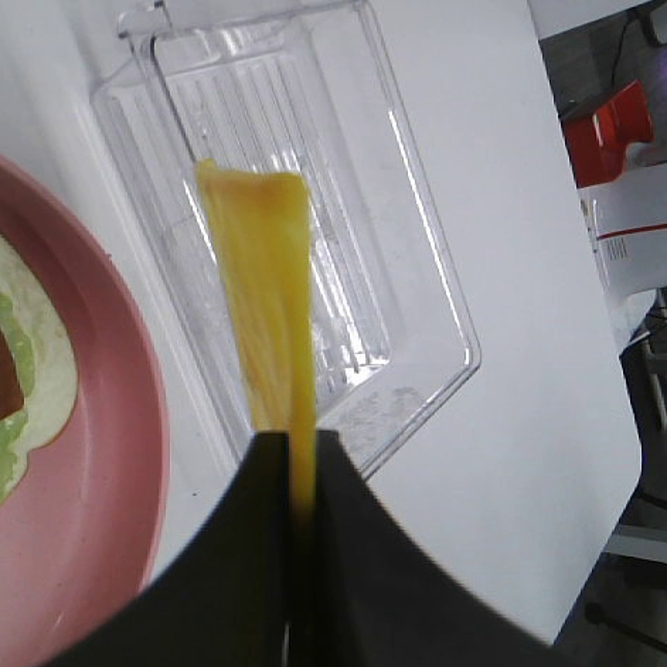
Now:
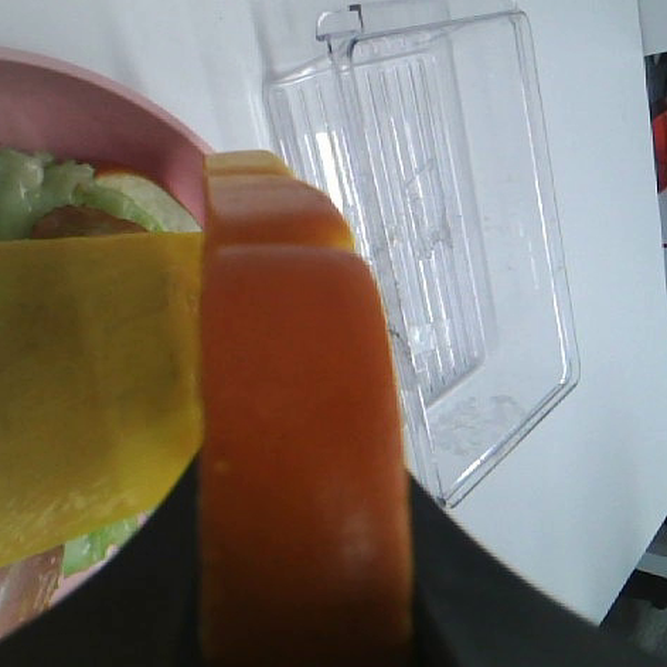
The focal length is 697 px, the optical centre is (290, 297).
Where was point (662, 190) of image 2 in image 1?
[614, 178]
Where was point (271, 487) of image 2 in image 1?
moved
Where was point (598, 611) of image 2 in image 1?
[561, 603]
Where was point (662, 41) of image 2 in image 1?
[556, 23]
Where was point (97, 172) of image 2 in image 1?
out of view
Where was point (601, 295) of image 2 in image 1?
[519, 279]
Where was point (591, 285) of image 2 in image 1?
[506, 270]
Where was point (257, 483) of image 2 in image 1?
moved
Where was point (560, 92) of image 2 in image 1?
[444, 81]
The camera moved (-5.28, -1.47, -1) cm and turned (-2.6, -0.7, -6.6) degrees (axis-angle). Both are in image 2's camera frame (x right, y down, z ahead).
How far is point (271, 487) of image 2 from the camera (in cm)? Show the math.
Same point in image 1: it moved, so can't triangulate
Depth by eye ≈ 6.4 cm
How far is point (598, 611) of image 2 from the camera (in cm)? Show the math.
Same point in image 1: (561, 603)
Lens distortion: small
With the camera's turn undone = (561, 603) rotated by (2.6, 0.7, 6.6) degrees = (531, 596)
Shift in x = 531 - 598 = -67 px
Pixels from centre = 531 - 290 = 241 px
Depth = (focal length * move right - pixels from centre * move ahead) / shift = (697 * (-5.28) - 241 * (-1)) / (-67) = (-3680.16 - (-241)) / (-67) = -3439.16 / (-67) = 51.3 cm
